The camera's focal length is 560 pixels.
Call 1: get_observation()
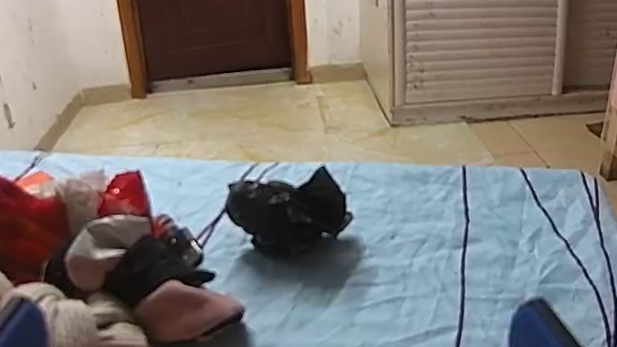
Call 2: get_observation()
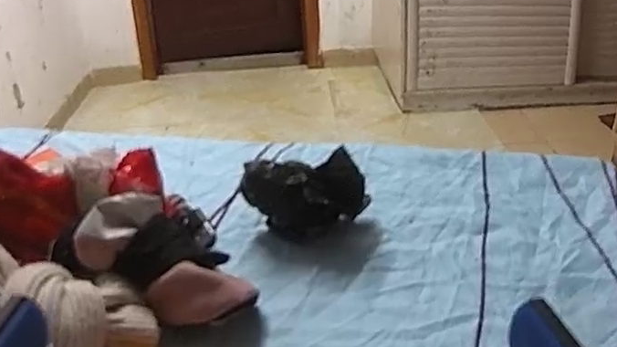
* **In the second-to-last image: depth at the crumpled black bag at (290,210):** 32 cm
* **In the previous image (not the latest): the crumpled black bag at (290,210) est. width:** 5 cm
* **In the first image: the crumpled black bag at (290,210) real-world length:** 7 cm
